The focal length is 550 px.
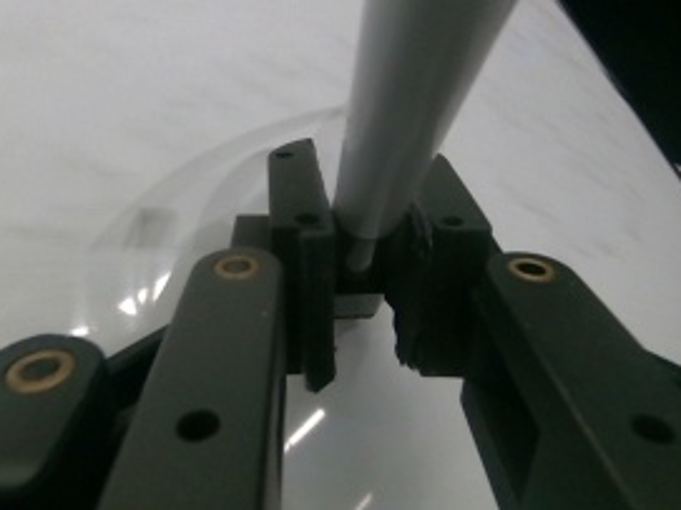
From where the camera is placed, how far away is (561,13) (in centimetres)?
21.2

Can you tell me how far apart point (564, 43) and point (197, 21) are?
14.5 cm

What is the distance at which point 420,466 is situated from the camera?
4.63 inches

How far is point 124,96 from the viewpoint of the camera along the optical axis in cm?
10.9

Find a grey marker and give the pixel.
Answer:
(420,79)

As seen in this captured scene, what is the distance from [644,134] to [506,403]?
180 mm

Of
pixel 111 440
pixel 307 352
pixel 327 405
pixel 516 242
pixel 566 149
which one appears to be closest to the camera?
pixel 111 440

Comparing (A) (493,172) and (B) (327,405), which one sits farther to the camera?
(A) (493,172)

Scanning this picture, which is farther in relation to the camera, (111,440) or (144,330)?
(144,330)

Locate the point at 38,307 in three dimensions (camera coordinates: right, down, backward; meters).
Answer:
(-0.051, 0.009, -0.090)

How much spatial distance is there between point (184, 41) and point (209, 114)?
0.019m

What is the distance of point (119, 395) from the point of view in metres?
0.070

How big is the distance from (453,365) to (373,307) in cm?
2.3

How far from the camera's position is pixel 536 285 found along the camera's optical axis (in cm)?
7.6

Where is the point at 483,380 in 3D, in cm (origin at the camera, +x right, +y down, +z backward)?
(2.1, 1.8, -8.1)

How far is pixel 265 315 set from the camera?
6.8cm

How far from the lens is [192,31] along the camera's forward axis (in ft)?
0.400

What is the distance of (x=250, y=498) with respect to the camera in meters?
0.046
